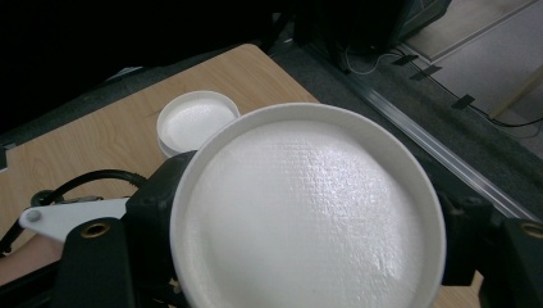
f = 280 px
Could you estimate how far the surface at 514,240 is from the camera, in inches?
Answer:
2.4 in
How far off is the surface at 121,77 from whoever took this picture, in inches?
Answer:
54.7 in
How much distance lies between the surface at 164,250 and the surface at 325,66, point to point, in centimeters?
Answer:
159.1 cm
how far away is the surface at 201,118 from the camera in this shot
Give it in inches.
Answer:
8.2 in
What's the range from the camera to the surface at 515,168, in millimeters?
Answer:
1212 mm
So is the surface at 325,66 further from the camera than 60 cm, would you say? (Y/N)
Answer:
Y
